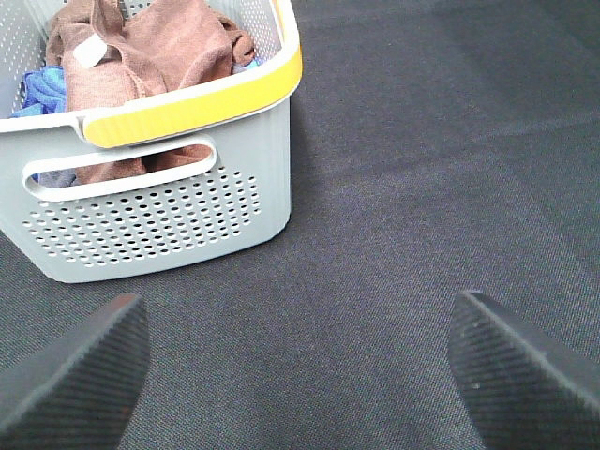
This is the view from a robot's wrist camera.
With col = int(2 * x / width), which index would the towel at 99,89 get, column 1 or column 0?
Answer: Column 0
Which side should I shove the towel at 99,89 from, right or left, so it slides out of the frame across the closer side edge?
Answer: Right
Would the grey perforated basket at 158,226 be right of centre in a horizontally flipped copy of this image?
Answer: Yes
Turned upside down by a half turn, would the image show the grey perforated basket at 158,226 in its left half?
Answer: No
